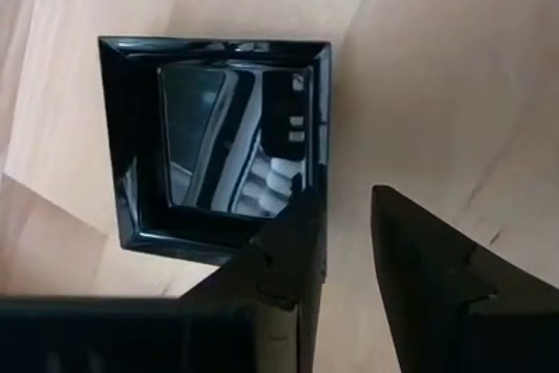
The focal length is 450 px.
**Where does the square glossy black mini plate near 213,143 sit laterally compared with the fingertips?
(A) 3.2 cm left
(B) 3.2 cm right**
A

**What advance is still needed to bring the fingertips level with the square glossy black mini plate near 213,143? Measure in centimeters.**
2.1 cm

